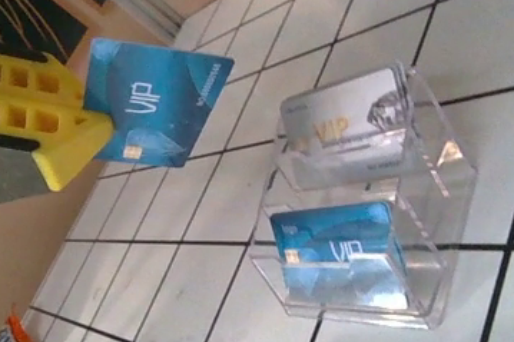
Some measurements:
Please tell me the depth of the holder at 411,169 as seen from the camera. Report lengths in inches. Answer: 11.5 in
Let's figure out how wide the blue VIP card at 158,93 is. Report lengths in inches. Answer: 2.0 in
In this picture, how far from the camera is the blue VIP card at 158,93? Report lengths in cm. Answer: 22.9 cm
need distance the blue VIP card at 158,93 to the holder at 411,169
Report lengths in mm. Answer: 145 mm
